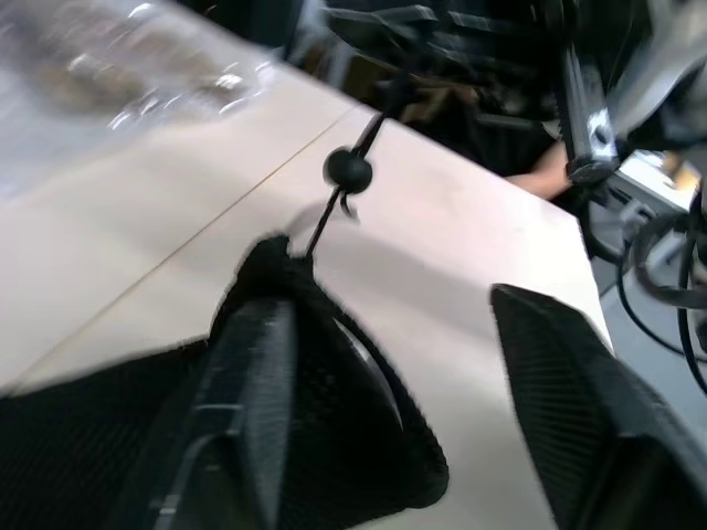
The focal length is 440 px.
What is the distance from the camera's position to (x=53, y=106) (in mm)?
374

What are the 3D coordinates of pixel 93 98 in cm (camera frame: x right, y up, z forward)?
(-23.1, 15.0, 38.3)

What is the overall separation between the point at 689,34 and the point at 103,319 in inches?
11.63

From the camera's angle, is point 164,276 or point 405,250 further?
point 405,250

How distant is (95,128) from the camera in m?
0.385

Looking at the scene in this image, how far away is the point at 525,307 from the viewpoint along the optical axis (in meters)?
0.088

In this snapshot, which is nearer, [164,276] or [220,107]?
[164,276]

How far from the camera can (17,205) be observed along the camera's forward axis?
0.295 m

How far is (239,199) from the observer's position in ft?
1.292

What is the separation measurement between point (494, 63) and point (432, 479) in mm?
116

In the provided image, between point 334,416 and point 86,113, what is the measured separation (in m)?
0.400

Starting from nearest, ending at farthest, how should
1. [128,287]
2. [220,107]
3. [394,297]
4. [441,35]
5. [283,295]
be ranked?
1. [283,295]
2. [441,35]
3. [128,287]
4. [394,297]
5. [220,107]

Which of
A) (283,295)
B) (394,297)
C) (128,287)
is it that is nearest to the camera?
(283,295)

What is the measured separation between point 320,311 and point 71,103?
1.319 feet

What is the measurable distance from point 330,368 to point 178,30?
626mm

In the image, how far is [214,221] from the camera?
1.179ft

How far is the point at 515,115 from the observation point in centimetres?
13.7

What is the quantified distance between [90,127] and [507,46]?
38.3 cm

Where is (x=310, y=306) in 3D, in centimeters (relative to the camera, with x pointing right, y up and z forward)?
(-0.9, -0.9, 9.4)

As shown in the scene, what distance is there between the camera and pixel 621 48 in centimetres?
12.6

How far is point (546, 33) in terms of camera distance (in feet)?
0.414

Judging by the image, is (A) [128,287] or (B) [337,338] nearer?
(B) [337,338]

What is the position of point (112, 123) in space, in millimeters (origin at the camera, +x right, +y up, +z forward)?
(-219, 131, 391)
